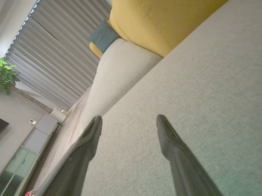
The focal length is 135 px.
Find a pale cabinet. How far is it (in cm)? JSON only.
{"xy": [34, 142], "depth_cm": 239.7}
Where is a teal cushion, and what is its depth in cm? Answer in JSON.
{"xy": [104, 36], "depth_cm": 245.8}
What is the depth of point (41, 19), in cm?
300.4
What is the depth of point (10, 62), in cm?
335.9
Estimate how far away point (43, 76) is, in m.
3.624
